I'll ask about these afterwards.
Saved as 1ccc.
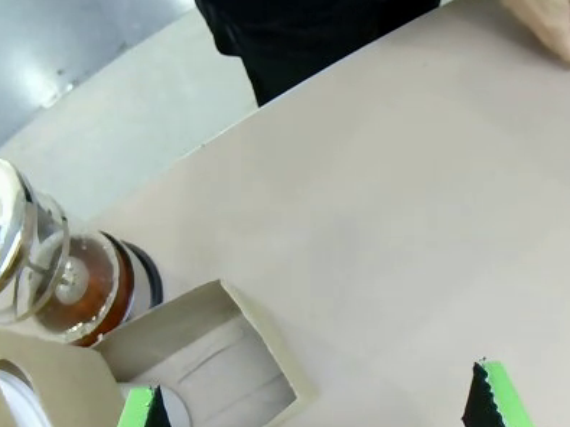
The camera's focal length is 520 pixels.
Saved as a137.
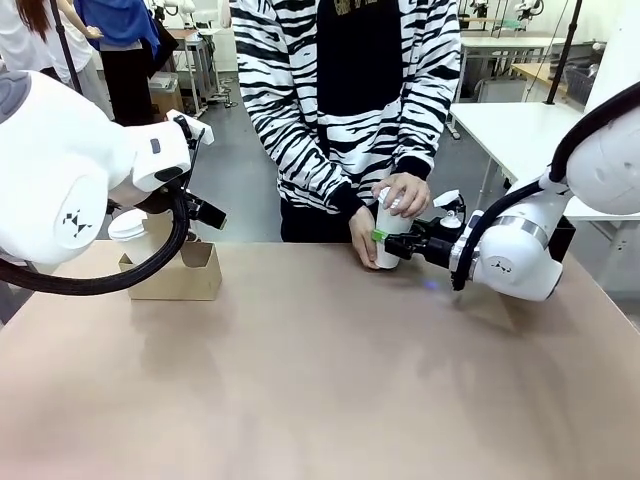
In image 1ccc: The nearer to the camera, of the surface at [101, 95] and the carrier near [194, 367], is the carrier near [194, 367].
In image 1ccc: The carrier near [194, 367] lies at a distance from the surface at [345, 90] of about 25.4 centimeters.
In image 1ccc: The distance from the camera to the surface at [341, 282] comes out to 37.3 centimeters.
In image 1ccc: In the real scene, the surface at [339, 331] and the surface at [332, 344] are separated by 1.0 centimeters, point to point.
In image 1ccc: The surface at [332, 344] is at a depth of 35.7 centimeters.
